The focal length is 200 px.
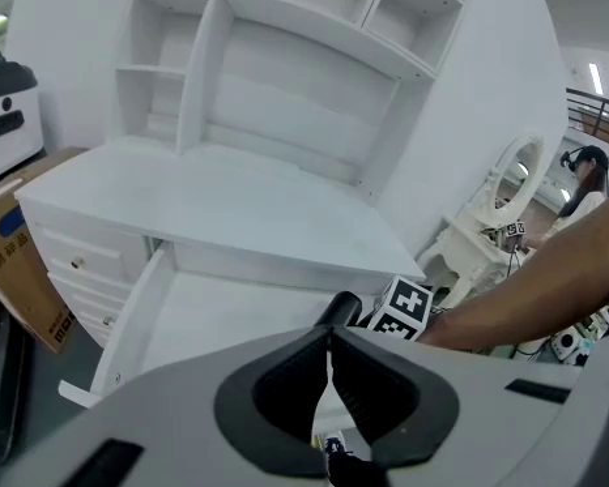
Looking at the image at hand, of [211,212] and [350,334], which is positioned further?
[211,212]

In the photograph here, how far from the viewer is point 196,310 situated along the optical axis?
1.154ft

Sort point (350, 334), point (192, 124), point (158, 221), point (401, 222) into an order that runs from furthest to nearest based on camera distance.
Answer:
point (401, 222)
point (192, 124)
point (158, 221)
point (350, 334)

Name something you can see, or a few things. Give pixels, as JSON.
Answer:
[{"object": "shelved white hutch", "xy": [302, 12]}]

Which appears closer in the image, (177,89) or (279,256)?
(279,256)

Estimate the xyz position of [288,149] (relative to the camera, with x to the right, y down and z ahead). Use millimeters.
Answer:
(-75, -394, 779)

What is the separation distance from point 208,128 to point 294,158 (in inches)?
14.91

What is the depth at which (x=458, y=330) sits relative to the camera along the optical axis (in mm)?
238

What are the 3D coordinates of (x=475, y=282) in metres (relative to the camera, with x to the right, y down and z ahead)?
(0.943, 0.238, 0.867)

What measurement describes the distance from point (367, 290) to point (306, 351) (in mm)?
466

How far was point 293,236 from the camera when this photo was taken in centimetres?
41.6

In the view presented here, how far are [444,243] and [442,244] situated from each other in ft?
0.072

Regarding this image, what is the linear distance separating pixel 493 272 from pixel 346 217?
3.297ft

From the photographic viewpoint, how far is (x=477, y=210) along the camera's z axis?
1.014 metres

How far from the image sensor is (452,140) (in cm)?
78.8

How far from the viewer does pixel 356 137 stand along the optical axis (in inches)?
30.05

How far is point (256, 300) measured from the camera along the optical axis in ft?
1.364

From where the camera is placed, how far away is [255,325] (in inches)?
14.62
